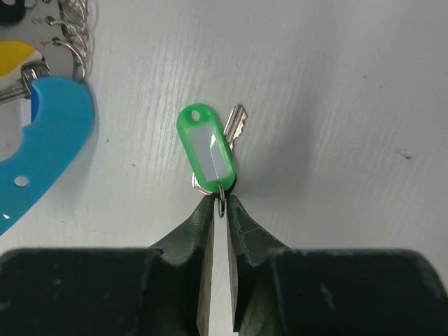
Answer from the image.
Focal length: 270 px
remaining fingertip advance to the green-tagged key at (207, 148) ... 19 mm
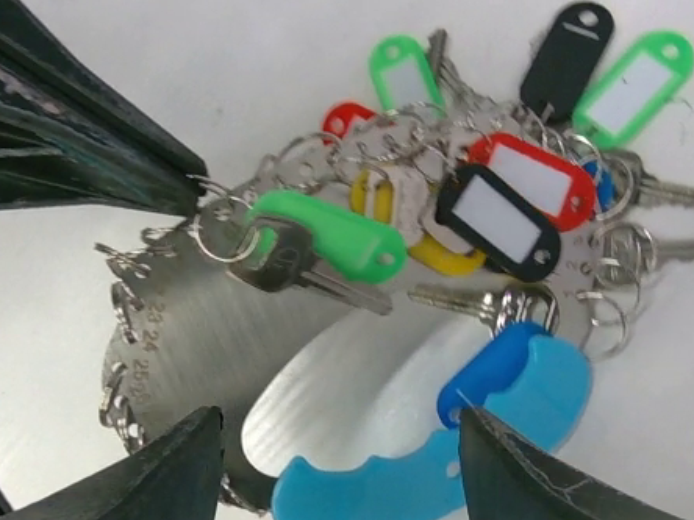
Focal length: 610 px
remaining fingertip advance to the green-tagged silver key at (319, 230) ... 49 mm
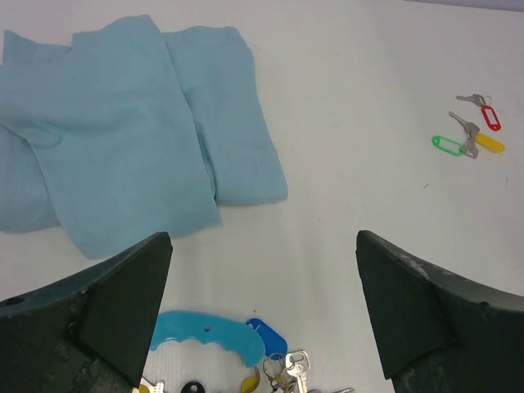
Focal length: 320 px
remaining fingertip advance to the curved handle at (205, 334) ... 12 mm
